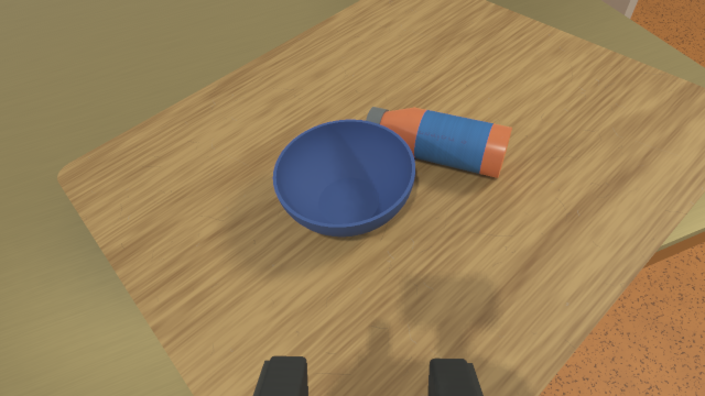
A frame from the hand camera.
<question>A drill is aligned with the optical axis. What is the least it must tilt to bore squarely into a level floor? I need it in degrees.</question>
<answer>38°</answer>
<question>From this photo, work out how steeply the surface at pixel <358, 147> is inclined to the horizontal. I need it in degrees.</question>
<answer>55°</answer>
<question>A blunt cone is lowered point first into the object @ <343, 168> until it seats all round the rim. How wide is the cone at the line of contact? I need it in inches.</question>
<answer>4 inches</answer>
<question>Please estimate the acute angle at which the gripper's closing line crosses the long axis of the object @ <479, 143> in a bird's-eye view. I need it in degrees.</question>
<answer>22°</answer>
